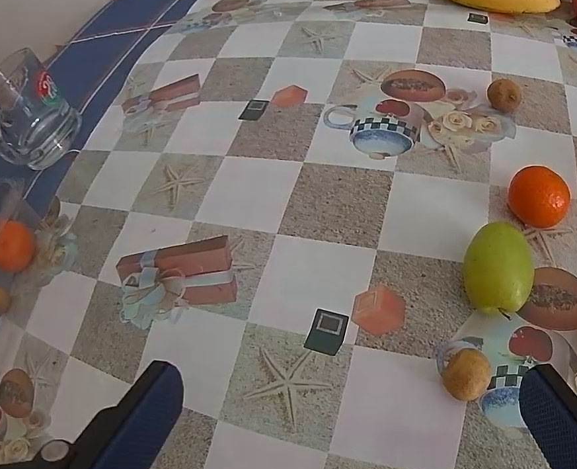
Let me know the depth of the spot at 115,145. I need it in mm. 365 millimetres
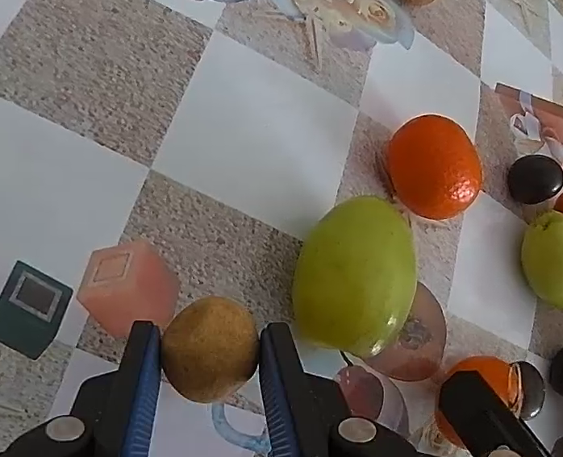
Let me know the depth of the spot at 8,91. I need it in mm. 137 millimetres
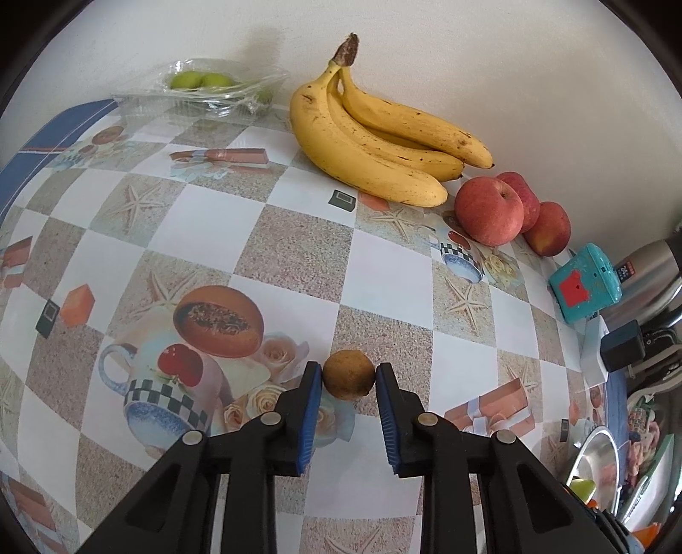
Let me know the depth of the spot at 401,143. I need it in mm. 233 millimetres
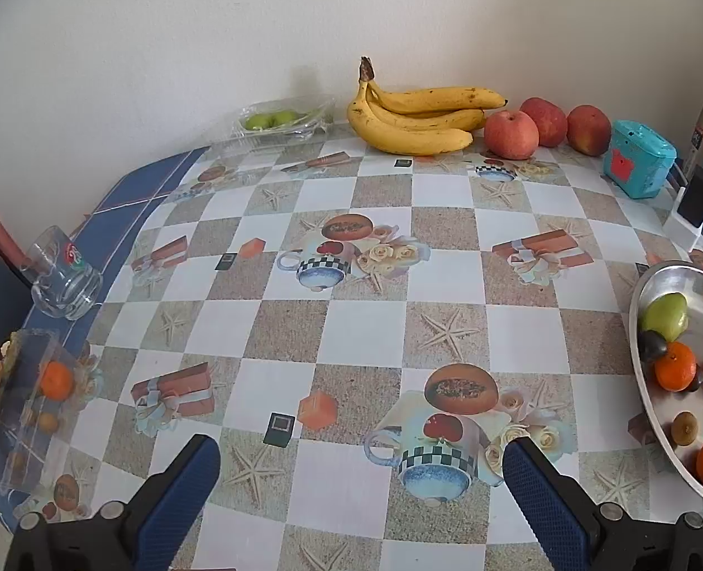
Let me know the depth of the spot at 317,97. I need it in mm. 513 millimetres
